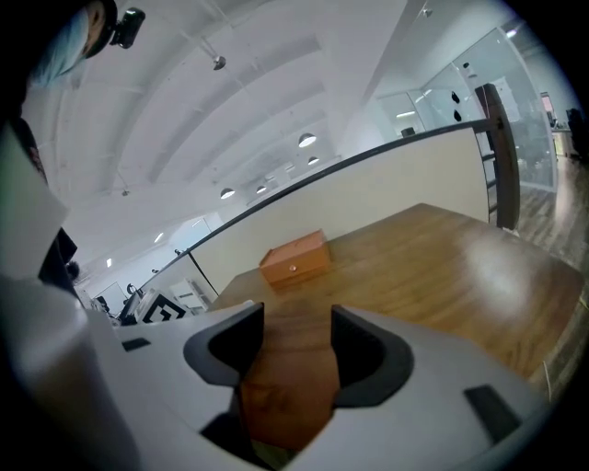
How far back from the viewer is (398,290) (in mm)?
216

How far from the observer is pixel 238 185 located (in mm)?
5354

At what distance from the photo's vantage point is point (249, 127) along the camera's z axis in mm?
3138

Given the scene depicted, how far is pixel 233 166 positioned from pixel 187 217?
98.59 inches

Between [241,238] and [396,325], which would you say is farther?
[241,238]

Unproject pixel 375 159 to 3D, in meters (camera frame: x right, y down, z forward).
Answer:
(0.302, -0.297, 0.458)

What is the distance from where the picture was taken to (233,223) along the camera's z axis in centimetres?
64.9

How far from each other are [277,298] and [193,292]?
835mm

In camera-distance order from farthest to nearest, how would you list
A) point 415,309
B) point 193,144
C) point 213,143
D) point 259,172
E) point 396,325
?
point 259,172 > point 213,143 > point 193,144 > point 415,309 > point 396,325

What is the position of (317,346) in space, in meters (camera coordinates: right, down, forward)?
(0.033, 0.186, 0.196)

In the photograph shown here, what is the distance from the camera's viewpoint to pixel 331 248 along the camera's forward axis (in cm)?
51.2

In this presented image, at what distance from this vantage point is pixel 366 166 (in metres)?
0.473

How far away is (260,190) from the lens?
18.770 ft

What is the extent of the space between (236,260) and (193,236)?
609.3cm

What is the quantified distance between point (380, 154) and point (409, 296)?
0.513 meters

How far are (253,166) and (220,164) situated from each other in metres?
1.282

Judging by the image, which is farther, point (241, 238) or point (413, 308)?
point (241, 238)

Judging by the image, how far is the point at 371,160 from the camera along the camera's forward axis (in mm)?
462

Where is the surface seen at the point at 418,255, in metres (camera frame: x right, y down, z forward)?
(0.278, 0.044, 0.258)

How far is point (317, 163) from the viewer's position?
5.303 meters

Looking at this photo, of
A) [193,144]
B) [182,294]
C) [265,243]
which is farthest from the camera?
[193,144]

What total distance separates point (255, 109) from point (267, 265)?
3.992m

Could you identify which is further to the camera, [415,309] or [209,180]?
[209,180]
